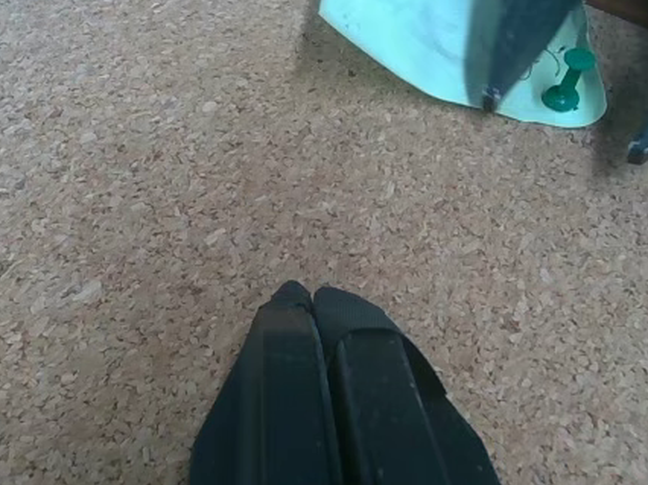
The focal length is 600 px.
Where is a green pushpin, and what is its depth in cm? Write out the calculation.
Position in the image: (562, 98)
Edges: (554, 110), (587, 51)
Size in the image = √((587 - 554)² + (110 - 51)²) = 68 px
Physical size ≈ 1.5 cm
Depth = focal length × physical size / size in the image = 600 × 1.5 / 68 = 13.2 cm
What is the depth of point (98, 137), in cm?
12.7
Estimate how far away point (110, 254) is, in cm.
11.1
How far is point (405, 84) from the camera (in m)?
0.143
